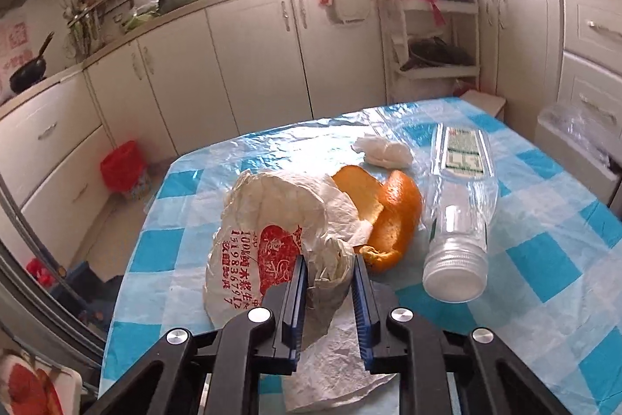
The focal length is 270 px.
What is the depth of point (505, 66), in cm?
76.5
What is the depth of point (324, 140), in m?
0.35
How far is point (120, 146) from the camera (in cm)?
107.3
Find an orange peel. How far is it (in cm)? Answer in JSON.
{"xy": [394, 212], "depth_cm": 17.4}
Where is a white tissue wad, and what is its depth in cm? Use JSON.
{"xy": [383, 151], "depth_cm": 28.0}
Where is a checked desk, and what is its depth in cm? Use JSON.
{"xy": [548, 261], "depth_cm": 15.3}
